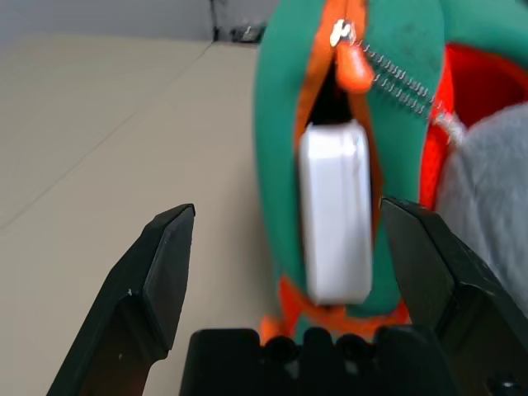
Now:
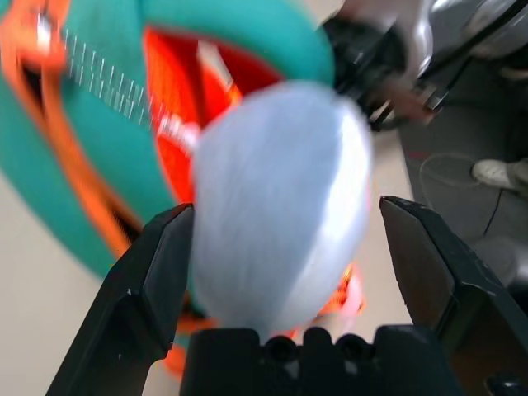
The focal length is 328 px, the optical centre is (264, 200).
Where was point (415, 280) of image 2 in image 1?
on the gripper
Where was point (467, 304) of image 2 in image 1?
on the gripper
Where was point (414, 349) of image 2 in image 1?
on the gripper
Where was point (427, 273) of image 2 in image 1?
on the gripper
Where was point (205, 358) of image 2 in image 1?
on the gripper
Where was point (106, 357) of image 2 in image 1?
on the gripper
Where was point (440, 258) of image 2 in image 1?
on the gripper
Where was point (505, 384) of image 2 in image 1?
on the gripper
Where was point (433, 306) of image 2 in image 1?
on the gripper
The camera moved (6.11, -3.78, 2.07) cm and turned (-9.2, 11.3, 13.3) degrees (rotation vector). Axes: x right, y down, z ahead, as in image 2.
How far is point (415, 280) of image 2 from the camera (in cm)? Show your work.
In image 1: it moves with the camera, so can't triangulate
Depth ≈ 9.5 cm
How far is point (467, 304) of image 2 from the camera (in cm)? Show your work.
In image 1: it moves with the camera, so can't triangulate
Depth ≈ 7.4 cm
